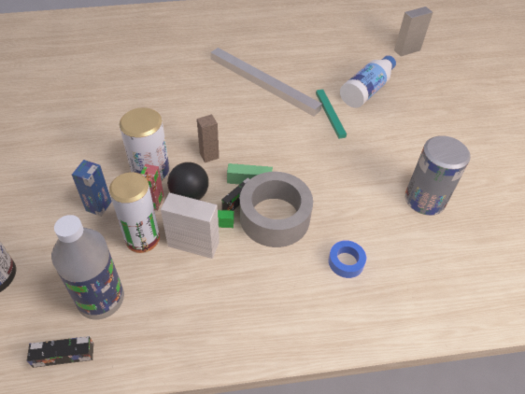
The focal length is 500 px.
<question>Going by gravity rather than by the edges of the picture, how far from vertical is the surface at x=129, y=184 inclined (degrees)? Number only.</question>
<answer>90</answer>
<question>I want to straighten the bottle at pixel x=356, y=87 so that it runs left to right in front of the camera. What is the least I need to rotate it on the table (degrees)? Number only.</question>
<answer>50</answer>
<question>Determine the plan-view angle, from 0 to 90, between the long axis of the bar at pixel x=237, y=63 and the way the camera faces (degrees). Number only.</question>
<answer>53</answer>
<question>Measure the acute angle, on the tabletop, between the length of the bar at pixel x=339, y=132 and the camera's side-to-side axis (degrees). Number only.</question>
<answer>75</answer>
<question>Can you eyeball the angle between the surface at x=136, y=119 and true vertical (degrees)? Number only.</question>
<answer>90</answer>
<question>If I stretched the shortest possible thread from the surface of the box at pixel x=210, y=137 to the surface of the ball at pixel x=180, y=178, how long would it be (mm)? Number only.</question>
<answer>41</answer>
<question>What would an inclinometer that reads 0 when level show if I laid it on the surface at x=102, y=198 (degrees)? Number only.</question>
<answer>90</answer>
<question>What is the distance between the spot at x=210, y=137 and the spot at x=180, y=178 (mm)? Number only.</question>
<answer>102</answer>
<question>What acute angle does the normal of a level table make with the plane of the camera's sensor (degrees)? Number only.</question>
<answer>52</answer>
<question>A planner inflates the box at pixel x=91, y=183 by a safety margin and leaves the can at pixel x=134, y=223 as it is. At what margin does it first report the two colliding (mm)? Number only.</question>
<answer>58</answer>
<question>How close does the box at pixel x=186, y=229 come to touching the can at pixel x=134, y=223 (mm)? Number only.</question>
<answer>16</answer>
